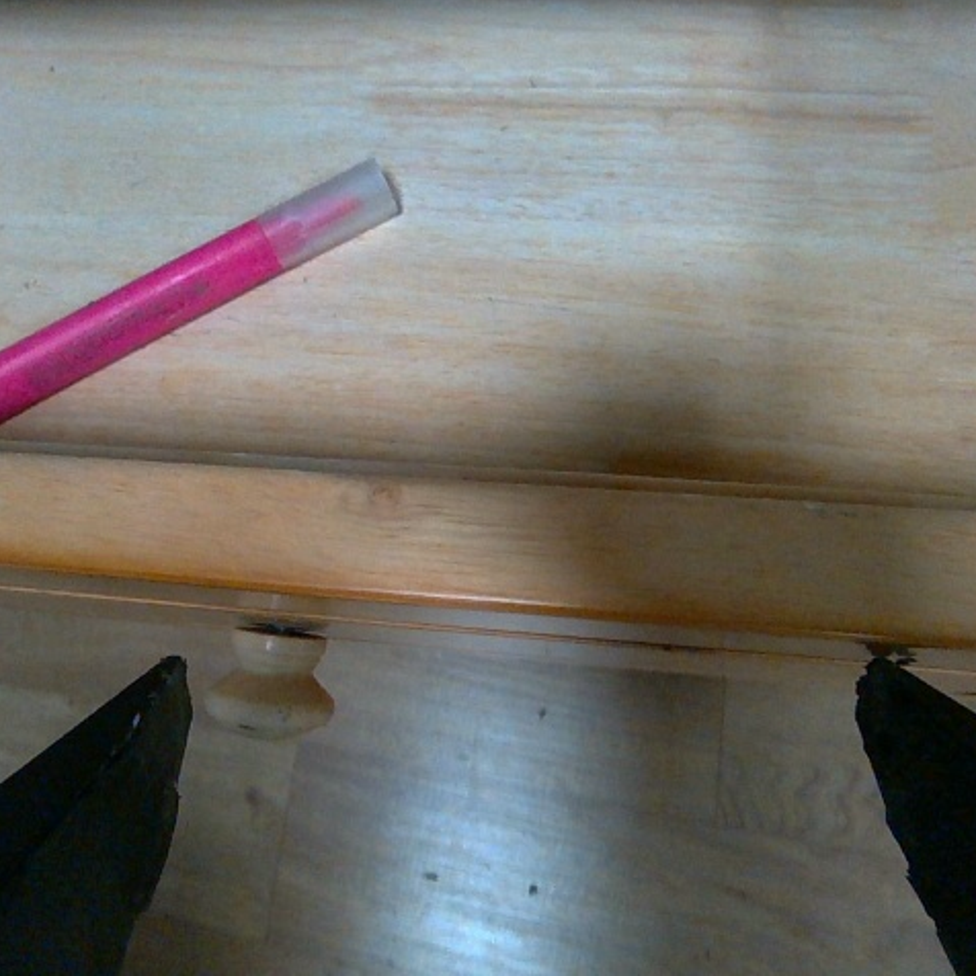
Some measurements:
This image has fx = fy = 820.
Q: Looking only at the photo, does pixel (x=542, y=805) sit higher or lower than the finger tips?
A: lower
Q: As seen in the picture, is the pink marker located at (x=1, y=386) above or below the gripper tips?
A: above
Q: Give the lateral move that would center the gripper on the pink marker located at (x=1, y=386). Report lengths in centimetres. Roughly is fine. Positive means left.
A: +12
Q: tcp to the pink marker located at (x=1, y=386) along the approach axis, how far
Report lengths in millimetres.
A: 113
